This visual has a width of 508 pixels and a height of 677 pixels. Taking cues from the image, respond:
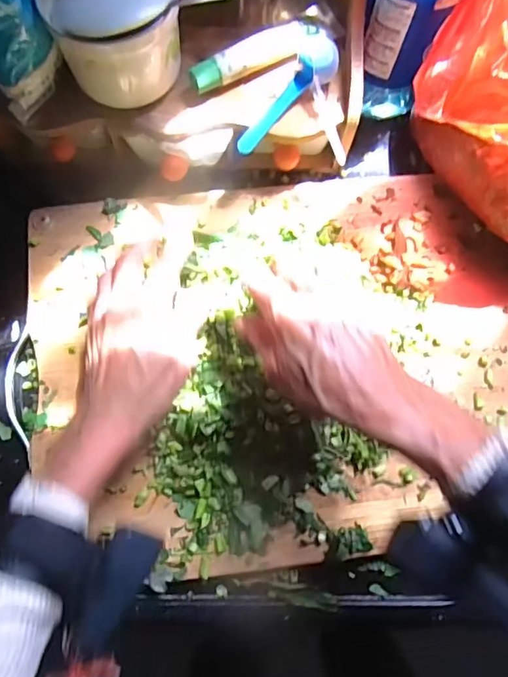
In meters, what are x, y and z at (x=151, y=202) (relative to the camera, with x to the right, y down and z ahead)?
(-0.095, -0.125, 0.470)

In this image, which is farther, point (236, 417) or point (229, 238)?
point (229, 238)

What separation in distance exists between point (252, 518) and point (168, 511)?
6.9 cm

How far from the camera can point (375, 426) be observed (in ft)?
0.905

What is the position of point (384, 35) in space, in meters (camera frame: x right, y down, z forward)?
(0.111, -0.257, 0.435)

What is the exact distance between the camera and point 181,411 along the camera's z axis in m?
0.398

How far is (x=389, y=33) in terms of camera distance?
1.414 feet

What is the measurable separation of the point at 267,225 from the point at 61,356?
214 mm

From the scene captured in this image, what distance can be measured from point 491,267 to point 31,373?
422 mm

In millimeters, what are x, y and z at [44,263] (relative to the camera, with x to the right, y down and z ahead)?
(-187, -67, 454)

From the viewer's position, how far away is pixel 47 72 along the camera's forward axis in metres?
0.406

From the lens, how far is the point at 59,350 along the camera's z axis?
439 millimetres

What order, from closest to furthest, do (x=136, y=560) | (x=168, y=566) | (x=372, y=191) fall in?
(x=136, y=560) < (x=168, y=566) < (x=372, y=191)

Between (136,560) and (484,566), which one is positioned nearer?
(484,566)

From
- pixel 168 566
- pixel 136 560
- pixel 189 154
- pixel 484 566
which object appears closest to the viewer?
pixel 484 566

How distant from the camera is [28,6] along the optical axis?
35.8 cm

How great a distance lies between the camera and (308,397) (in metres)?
0.293

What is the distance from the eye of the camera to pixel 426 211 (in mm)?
479

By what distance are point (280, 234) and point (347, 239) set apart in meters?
0.063

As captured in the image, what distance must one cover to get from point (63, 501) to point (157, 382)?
0.088 m

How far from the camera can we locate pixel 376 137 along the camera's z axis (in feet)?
1.702

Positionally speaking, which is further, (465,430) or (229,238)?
(229,238)

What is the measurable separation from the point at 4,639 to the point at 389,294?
36.3cm
